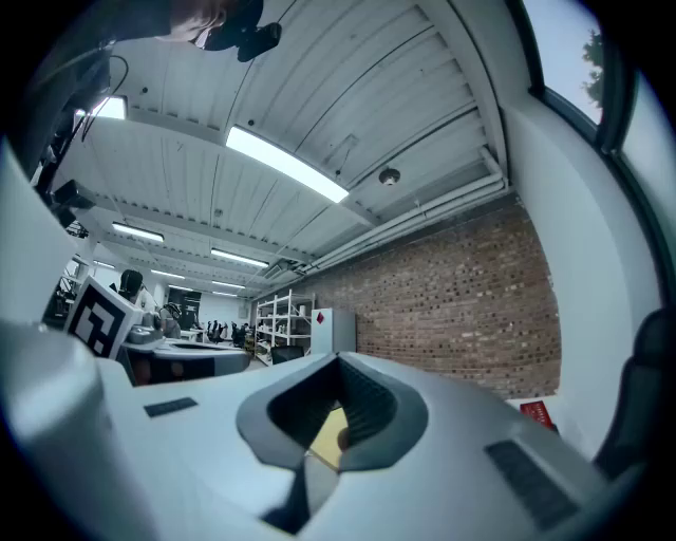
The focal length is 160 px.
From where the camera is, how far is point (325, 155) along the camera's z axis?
1.37m

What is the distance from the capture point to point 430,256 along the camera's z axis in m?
1.86

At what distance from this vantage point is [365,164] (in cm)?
146.8

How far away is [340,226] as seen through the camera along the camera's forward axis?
2.57 meters

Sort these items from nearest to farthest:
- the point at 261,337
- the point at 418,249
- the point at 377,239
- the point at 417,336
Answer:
the point at 417,336 < the point at 418,249 < the point at 377,239 < the point at 261,337

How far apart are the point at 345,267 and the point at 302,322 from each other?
172.6 centimetres

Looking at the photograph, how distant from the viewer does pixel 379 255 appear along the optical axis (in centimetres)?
245.7

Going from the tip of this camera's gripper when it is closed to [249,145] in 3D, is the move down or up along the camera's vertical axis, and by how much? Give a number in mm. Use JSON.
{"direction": "up", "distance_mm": 1003}

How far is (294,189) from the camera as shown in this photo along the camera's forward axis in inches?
69.63

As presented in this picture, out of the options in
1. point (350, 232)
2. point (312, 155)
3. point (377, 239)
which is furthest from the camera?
point (350, 232)

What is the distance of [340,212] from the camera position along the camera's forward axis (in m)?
2.24

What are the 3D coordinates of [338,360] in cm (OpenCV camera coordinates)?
(-0.2, 6.3, 10.6)

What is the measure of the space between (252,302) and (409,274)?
16.136 ft

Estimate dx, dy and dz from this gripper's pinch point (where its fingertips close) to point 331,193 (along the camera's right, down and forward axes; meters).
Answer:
(-0.089, -0.812, 1.331)

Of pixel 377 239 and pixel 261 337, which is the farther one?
pixel 261 337

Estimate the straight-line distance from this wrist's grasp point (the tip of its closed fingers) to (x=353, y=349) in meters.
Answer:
2.48

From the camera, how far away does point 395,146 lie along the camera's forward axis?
1252 mm

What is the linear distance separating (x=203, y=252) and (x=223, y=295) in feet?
7.03

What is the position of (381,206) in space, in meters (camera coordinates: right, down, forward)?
(0.571, -0.929, 2.103)

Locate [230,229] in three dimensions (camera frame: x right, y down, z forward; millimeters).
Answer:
(-1951, -762, 2446)

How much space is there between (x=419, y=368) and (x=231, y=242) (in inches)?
135.53

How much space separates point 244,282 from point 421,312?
489.7cm

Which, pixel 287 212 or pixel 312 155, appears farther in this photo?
pixel 287 212

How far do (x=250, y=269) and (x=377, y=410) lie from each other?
4763 mm

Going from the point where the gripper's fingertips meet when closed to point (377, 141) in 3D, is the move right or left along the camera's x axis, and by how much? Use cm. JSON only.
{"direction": "right", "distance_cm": 34.7}

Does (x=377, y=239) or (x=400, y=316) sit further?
(x=377, y=239)

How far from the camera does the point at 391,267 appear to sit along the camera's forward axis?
7.401ft
